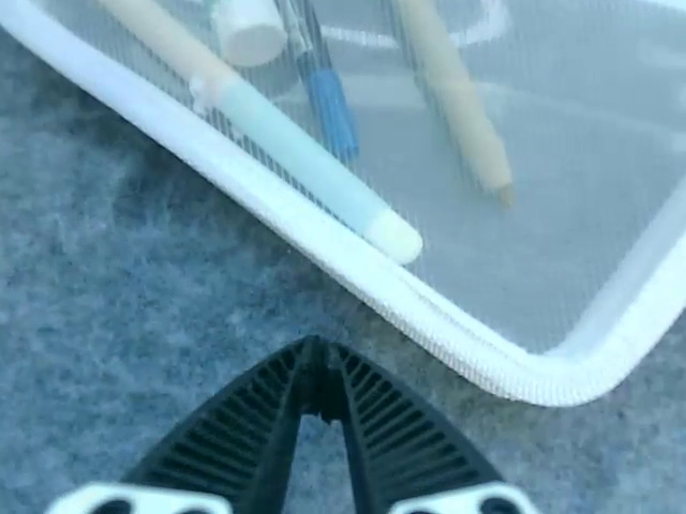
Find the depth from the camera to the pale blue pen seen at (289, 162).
The estimated depth of the pale blue pen seen at (289, 162) from the camera is 14.8 cm.
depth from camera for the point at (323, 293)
The distance from the camera to the point at (323, 293) is 14.1 cm.
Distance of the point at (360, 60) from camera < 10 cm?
No.
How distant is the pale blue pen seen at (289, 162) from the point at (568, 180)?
The distance separating the point at (568, 180) and the pale blue pen seen at (289, 162) is roughly 8.4 cm.
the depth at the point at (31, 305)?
The distance from the camera to the point at (31, 305) is 14.4 cm.
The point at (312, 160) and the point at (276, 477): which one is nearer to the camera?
Of the point at (276, 477) and the point at (312, 160), the one nearer the lens is the point at (276, 477).
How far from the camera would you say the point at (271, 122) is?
From the lens, the point at (271, 122) is about 15.0 cm away.
